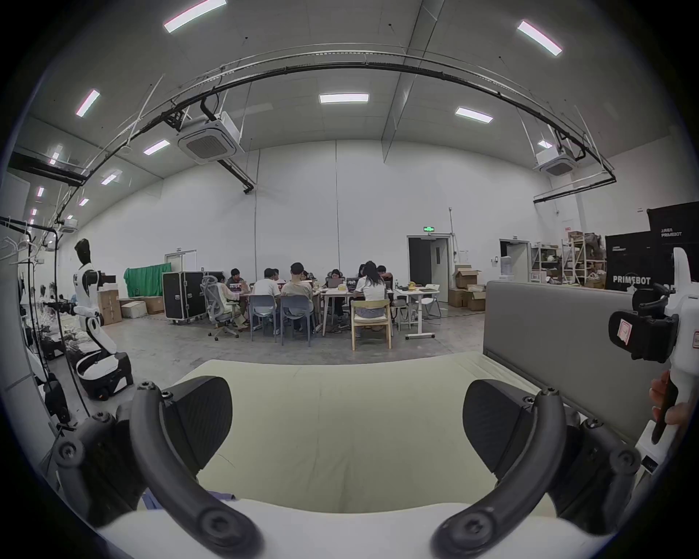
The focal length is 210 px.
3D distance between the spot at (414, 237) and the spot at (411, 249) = 1.9 ft.
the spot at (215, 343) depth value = 9.9 ft.
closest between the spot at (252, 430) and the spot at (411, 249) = The spot at (252, 430).
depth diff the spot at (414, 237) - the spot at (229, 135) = 12.6 ft.
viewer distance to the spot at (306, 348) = 9.7 ft.
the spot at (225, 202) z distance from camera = 19.1 ft.
